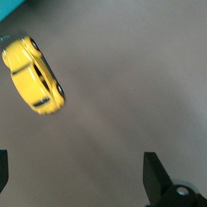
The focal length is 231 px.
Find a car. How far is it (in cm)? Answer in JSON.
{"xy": [33, 75], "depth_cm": 28.6}
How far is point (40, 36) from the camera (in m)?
0.312
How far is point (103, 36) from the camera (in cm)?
30.0
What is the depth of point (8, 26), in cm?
31.5
